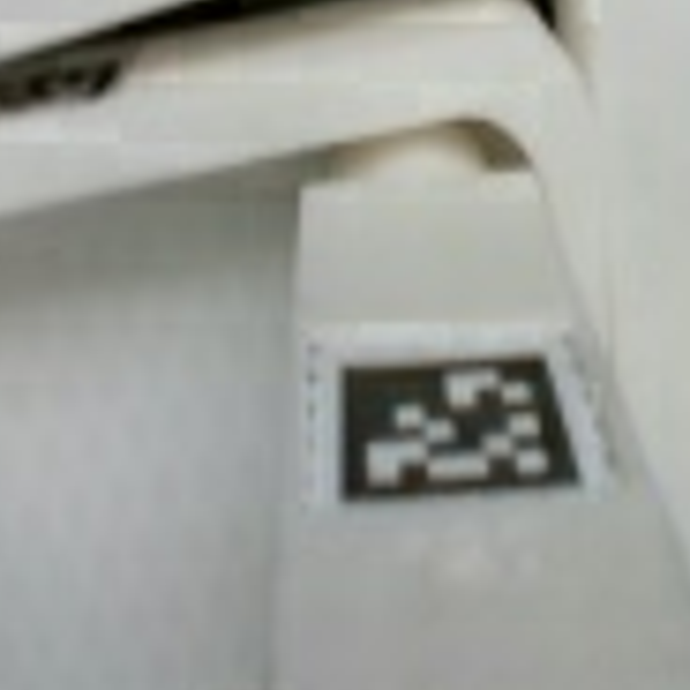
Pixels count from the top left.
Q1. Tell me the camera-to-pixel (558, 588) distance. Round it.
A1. About 0.10 m.

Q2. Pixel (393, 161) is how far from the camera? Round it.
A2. About 0.16 m.

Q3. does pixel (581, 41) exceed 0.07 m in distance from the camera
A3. Yes.

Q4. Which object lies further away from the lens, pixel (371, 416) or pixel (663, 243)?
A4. Pixel (663, 243).

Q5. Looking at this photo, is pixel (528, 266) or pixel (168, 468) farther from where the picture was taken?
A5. Pixel (168, 468).

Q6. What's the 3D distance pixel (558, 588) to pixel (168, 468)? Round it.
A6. About 0.11 m.

